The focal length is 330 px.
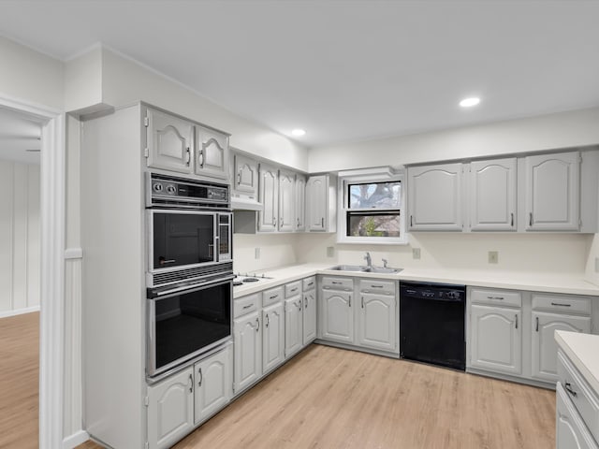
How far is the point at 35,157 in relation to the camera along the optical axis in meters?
4.93

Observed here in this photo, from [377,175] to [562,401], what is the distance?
3014 millimetres

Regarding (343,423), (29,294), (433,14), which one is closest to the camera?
(433,14)

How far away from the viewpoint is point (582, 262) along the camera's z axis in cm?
317

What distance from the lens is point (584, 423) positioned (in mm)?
1165

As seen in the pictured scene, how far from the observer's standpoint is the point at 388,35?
71.7 inches

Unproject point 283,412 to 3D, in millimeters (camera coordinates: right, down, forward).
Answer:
(-123, 1414, 2455)

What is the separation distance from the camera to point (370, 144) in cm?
393

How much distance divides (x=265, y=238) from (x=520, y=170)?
9.22ft

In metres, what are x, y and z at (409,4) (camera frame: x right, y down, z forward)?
(0.53, -1.06, 1.56)

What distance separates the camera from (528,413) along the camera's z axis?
96.3 inches

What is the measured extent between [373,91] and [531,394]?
2836 millimetres

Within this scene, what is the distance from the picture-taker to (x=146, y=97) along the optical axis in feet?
7.16

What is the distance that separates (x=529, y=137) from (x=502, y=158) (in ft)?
0.93

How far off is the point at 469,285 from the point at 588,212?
1.20 meters

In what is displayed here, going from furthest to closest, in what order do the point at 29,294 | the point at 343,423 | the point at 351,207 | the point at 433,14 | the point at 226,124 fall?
the point at 29,294
the point at 351,207
the point at 226,124
the point at 343,423
the point at 433,14

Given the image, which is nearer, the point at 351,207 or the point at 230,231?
the point at 230,231

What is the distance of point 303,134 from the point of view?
370 centimetres

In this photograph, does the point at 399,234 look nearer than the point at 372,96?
No

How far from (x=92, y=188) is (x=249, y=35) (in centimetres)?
137

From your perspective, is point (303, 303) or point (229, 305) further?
point (303, 303)

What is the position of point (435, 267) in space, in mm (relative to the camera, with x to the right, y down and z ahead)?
(1588, 507, 3799)

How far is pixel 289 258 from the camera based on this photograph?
14.9ft
